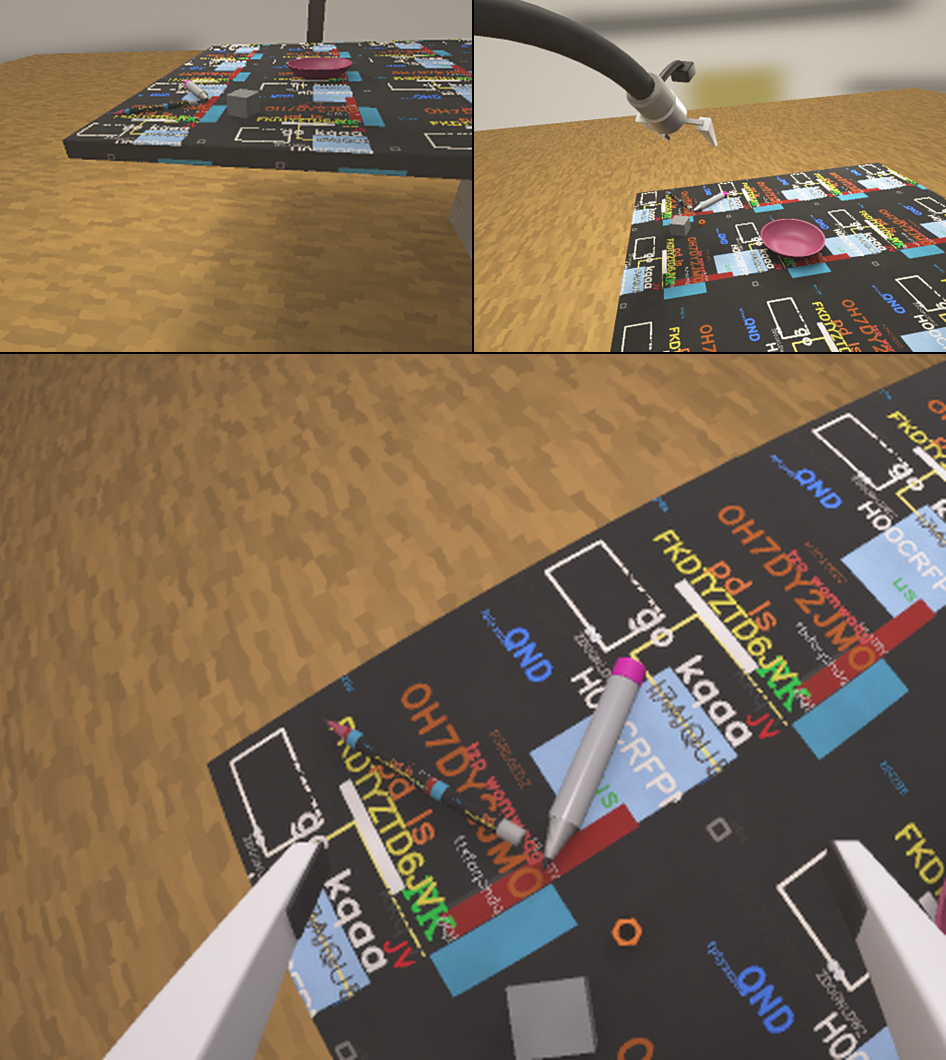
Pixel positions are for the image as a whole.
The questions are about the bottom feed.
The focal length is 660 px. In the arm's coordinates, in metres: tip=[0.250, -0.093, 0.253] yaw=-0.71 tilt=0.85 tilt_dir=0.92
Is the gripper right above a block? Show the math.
Block: at (552, 1019)
Going straight down, the gripper lands at: (606, 923)
Error right in the image ≈ -0.023 m
Error up in the image ≈ -0.045 m
Image right, in the arm's axes = (cos(yaw), sin(yaw)) = (cos(-0.71), sin(-0.71)) = (0.758, -0.652)
Image up, in the arm's axes = (-sin(yaw), cos(yaw)) = (0.652, 0.758)
Move = error right · image right + error up · image up = -0.023 · (0.758, -0.652) + (-0.045) · (0.652, 0.758) = (-0.047, -0.019) m
Target = tip + move = (0.250, -0.093) + (-0.047, -0.019) = (0.203, -0.112) m
Length of the move = √((-0.047)² + (-0.019)²) = 0.051 m
Lined up (within 0.02 m)? 0.051 ≥ 0.02, so no
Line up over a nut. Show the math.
Nut: at (634, 924)
Going straight down, the gripper lands at: (606, 923)
Error right in the image ≈ 0.013 m
Error up in the image ≈ -0.002 m
Image right, in the arm's axes = (cos(yaw), sin(yaw)) = (cos(-0.71), sin(-0.71)) = (0.758, -0.652)
Image up, in the arm's axes = (-sin(yaw), cos(yaw)) = (0.652, 0.758)
Move = error right · image right + error up · image up = 0.013 · (0.758, -0.652) + (-0.002) · (0.652, 0.758) = (0.009, -0.010) m
Target = tip + move = (0.250, -0.093) + (0.009, -0.010) = (0.259, -0.103) m
Length of the move = √(0.009² + (-0.010)²) = 0.013 m
Already lined up (within 0.02 m)? 0.013 < 0.02, so yes
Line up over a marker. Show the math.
Marker: at (592, 755)
Going straight down, the gripper lands at: (606, 923)
Error right in the image ≈ -0.005 m
Error up in the image ≈ 0.083 m
Image right, in the arm's axes = (cos(yaw), sin(yaw)) = (cos(-0.71), sin(-0.71)) = (0.758, -0.652)
Image up, in the arm's axes = (-sin(yaw), cos(yaw)) = (0.652, 0.758)
Move = error right · image right + error up · image up = -0.005 · (0.758, -0.652) + 0.083 · (0.652, 0.758) = (0.050, 0.066) m
Target = tip + move = (0.250, -0.093) + (0.050, 0.066) = (0.300, -0.027) m
Length of the move = √(0.050² + 0.066²) = 0.083 m
Already lined up (within 0.02 m)? 0.083 ≥ 0.02, so no
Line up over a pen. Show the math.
Pen: at (431, 786)
Going straight down, the gripper lands at: (606, 923)
Error right in the image ≈ -0.089 m
Error up in the image ≈ 0.070 m
Image right, in the arm's axes = (cos(yaw), sin(yaw)) = (cos(-0.71), sin(-0.71)) = (0.758, -0.652)
Image up, in the arm's axes = (-sin(yaw), cos(yaw)) = (0.652, 0.758)
Move = error right · image right + error up · image up = -0.089 · (0.758, -0.652) + 0.070 · (0.652, 0.758) = (-0.022, 0.111) m
Target = tip + move = (0.250, -0.093) + (-0.022, 0.111) = (0.228, 0.018) m
Length of the move = √((-0.022)² + 0.111²) = 0.113 m
Already lined up (within 0.02 m)? 0.113 ≥ 0.02, so no
